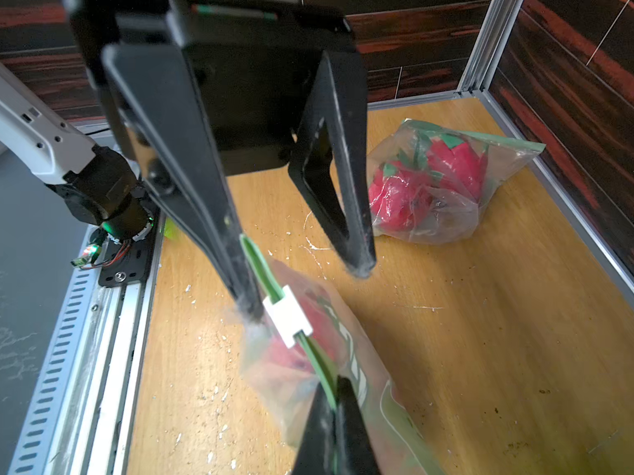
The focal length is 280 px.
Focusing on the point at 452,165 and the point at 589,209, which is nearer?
the point at 452,165

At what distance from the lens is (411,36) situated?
0.60 m

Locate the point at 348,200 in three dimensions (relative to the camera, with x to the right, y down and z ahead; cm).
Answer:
(1.4, -1.5, 12.0)

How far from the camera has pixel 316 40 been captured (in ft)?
0.35

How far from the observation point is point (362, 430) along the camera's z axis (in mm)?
71

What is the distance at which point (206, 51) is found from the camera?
0.302 ft

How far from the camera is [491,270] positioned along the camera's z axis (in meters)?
0.43

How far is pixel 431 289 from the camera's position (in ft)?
1.36

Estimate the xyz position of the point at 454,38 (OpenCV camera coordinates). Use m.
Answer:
(0.313, -0.421, 0.619)

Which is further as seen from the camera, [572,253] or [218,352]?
[572,253]

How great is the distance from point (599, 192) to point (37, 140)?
79.7 centimetres

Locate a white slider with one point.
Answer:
[288,321]

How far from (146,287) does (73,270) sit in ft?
0.43

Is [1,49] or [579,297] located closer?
[579,297]

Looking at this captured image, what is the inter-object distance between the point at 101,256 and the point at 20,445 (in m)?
0.24

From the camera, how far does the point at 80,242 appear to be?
49.3 centimetres

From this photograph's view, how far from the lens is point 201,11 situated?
92mm

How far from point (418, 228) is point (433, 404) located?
208 mm
